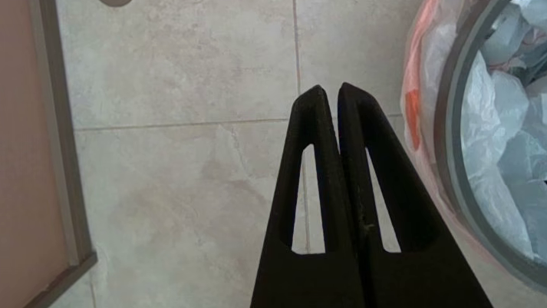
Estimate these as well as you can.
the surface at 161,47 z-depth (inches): 24.8
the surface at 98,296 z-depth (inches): 28.4
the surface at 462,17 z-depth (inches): 11.8
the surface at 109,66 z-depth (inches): 25.4
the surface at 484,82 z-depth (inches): 13.3
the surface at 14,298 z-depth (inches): 22.6
